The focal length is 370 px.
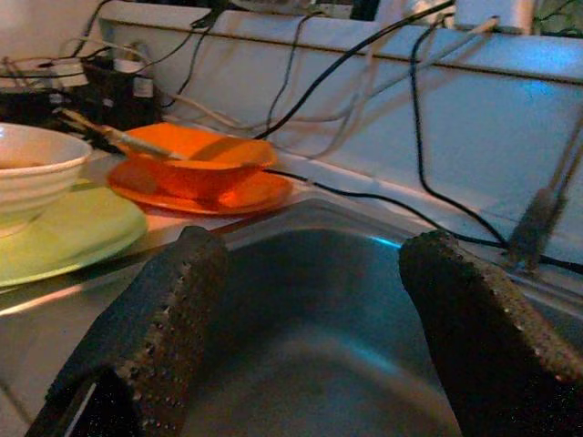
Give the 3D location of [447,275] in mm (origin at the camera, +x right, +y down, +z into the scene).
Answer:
(34, 13, 80)

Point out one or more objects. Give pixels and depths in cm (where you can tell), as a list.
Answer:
- green plate [67,232]: 28.8 cm
- orange bowl [197,159]

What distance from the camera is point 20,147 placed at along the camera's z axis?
0.330 m

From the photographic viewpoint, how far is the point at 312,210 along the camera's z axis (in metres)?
0.461

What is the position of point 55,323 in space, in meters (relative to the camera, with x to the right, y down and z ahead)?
(-0.136, 0.063, 0.208)

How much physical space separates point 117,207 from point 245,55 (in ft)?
1.153

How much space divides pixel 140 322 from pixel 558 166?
0.437 meters

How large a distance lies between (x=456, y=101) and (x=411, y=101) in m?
0.053

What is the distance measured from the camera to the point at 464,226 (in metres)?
0.447

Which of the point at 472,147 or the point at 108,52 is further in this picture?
the point at 108,52

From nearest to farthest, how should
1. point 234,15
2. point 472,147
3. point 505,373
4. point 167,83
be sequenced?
1. point 505,373
2. point 472,147
3. point 234,15
4. point 167,83

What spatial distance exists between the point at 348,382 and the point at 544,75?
39.3 cm

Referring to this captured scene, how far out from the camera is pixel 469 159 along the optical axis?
0.434 m

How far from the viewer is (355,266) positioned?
0.433 metres

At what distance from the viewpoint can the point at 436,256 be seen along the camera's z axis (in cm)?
8.5

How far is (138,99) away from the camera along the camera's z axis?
679 mm

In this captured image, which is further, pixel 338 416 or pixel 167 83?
pixel 167 83

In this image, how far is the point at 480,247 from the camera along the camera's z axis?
43.2cm
